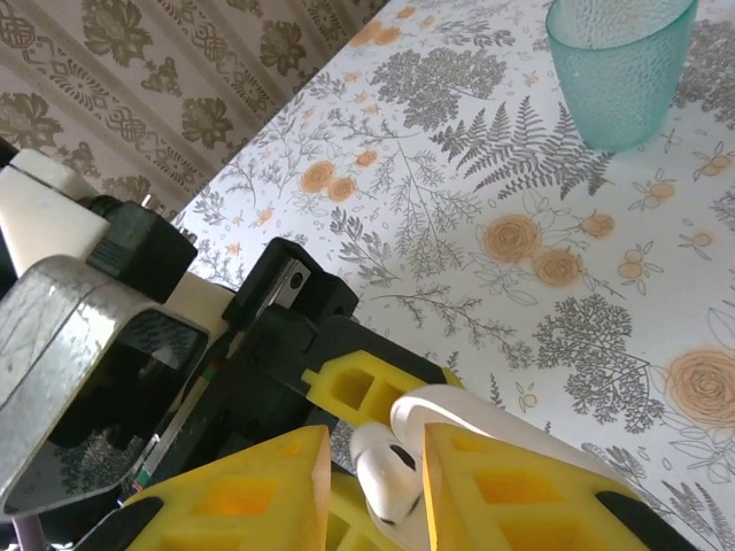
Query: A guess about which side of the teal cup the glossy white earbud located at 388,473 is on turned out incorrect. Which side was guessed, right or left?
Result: Right.
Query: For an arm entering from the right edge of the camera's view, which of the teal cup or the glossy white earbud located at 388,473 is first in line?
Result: The teal cup.
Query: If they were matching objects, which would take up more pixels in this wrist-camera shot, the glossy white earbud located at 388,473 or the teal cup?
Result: The glossy white earbud.
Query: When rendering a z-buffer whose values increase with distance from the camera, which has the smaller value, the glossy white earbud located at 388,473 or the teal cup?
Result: The glossy white earbud.
